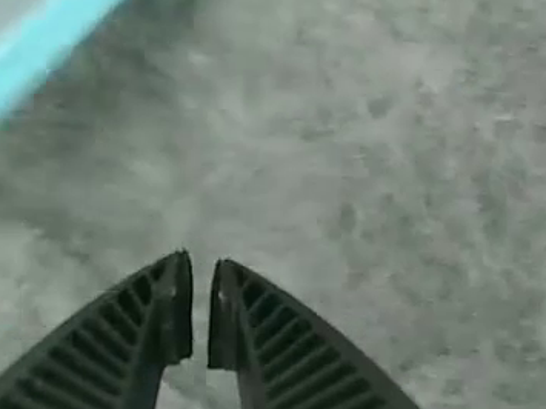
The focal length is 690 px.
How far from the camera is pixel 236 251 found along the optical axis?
0.687ft

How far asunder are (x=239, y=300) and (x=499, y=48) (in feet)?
0.481

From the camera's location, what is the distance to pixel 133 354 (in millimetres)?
105

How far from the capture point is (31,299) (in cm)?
19.8

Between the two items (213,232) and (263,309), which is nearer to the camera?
(263,309)

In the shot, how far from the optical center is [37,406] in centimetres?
9.1

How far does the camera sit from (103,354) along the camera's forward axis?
0.103 meters

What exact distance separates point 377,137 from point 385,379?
0.128 meters

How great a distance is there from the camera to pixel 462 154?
0.732ft

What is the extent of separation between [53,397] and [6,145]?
120mm

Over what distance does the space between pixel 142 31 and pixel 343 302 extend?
10.2 centimetres

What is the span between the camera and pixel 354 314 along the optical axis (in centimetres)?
21.7

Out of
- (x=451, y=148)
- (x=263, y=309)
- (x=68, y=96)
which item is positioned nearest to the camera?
(x=263, y=309)

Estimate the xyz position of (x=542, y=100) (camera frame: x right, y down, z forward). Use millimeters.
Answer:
(88, -34, 228)

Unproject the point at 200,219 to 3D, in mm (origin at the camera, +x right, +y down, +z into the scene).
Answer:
(-22, 4, 207)

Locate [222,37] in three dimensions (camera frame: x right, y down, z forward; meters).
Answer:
(-0.015, -0.050, 0.207)

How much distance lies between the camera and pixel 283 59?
0.211 metres

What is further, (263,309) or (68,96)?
(68,96)

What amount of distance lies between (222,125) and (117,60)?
36mm

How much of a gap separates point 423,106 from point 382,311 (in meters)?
0.066

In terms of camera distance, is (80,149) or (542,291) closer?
(80,149)

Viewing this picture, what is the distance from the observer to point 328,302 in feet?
0.706

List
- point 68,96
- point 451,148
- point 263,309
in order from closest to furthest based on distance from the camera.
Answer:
point 263,309 < point 68,96 < point 451,148
